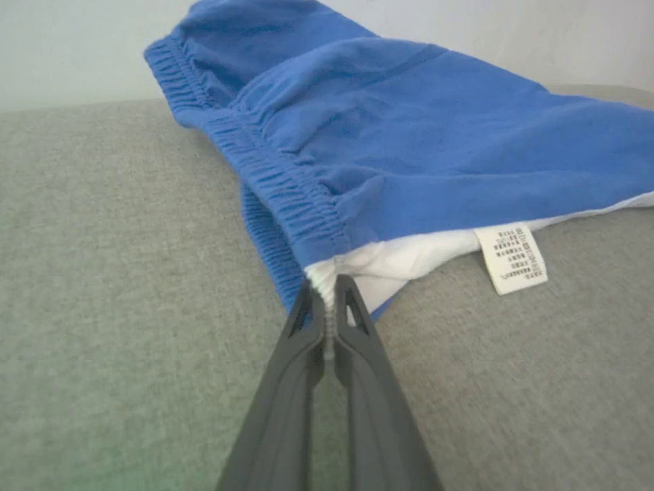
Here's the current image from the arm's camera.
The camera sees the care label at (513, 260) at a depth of 13.8 centimetres.
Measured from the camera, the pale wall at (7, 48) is 26.5 centimetres away.
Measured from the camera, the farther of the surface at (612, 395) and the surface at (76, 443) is the surface at (612, 395).
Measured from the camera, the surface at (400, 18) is 35.3 centimetres away.
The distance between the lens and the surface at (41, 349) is 9.7 centimetres.
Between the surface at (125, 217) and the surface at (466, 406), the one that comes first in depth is the surface at (466, 406).
